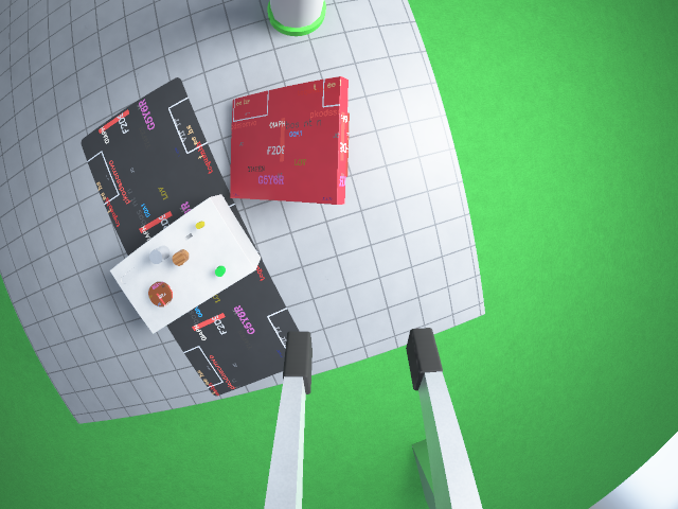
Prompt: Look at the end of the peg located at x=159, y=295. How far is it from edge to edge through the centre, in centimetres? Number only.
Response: 4

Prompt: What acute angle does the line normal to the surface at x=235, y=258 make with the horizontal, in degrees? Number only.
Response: 90

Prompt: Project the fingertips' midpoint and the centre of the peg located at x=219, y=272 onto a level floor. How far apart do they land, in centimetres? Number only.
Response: 14

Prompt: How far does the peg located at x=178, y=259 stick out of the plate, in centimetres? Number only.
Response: 2

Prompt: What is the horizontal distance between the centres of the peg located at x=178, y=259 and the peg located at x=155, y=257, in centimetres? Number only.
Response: 3

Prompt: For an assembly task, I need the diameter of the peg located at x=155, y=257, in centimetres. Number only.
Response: 2

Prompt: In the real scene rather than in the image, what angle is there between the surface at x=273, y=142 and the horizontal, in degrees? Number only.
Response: 40

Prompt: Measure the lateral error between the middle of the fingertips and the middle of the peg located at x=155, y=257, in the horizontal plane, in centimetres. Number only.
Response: 21

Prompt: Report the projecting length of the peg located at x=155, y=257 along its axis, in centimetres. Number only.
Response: 3

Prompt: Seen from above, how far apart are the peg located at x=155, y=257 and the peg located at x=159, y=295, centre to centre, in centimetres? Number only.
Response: 6

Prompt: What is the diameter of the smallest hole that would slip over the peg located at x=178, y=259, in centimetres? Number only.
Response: 2

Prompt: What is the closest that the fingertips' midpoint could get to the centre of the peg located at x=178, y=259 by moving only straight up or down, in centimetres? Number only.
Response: 19

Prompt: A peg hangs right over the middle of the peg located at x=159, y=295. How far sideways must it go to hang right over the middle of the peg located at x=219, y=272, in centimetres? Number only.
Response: 10

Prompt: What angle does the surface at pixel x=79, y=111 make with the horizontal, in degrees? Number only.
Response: 0

